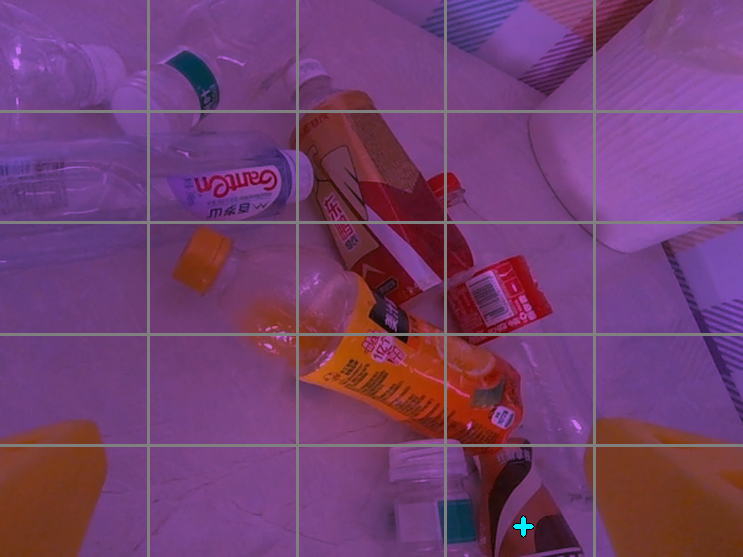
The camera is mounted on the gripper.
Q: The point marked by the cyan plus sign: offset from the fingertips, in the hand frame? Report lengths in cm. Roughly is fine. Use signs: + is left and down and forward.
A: [-10, +17, +10]
